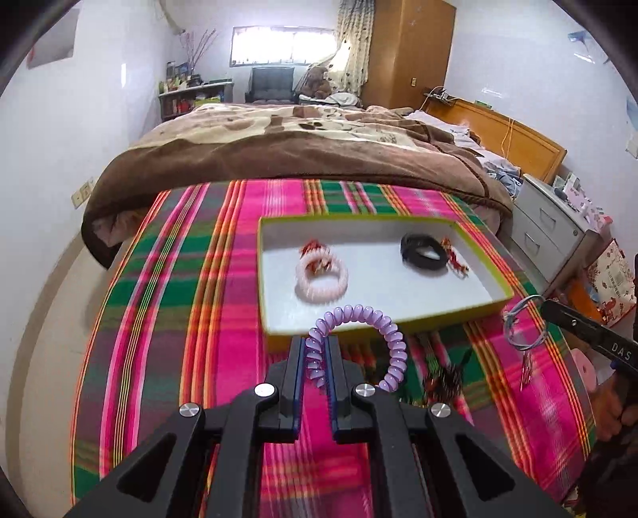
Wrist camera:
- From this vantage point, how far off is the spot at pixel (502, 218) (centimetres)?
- About 85.4 cm
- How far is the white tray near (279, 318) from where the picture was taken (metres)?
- About 0.213 m
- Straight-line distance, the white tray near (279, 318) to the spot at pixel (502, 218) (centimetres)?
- About 113.3 cm
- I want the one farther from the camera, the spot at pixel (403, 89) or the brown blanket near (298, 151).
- The spot at pixel (403, 89)
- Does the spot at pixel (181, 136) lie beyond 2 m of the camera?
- No
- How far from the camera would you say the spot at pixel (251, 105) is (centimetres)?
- About 140.6 cm
